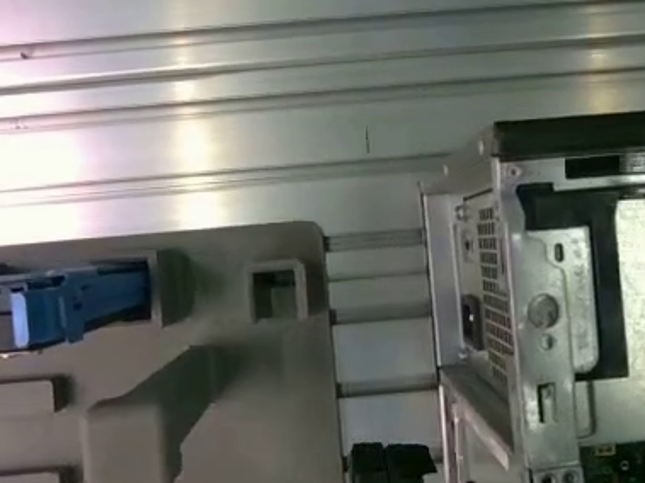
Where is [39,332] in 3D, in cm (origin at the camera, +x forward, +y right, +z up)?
(20.8, -8.6, -2.8)

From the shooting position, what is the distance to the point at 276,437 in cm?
36.1

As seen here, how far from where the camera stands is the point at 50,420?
1.179ft

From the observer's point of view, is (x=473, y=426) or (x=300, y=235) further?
(x=300, y=235)

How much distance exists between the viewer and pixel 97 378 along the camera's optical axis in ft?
1.179

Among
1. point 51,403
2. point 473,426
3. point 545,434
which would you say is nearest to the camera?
point 545,434

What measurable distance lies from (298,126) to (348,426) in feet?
0.538

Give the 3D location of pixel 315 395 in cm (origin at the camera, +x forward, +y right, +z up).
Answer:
(36.2, -0.3, -8.2)

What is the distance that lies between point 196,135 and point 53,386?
151mm

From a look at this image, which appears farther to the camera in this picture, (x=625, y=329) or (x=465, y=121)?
(x=465, y=121)

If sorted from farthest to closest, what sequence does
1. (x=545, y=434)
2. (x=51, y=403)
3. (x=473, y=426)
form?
(x=51, y=403) > (x=473, y=426) > (x=545, y=434)

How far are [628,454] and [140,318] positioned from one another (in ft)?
0.846

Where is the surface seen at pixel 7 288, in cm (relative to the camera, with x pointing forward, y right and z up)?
(21.3, -9.8, -1.5)

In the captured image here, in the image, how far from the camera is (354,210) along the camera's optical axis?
367mm

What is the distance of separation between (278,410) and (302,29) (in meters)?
0.206

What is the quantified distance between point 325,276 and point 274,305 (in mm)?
33

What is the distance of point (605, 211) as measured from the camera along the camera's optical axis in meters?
0.200

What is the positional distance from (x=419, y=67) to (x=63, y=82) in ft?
0.640

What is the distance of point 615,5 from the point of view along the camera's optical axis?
0.365 meters

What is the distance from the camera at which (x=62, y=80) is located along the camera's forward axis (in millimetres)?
370

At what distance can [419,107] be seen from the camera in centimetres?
36.6

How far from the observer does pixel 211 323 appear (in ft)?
1.186
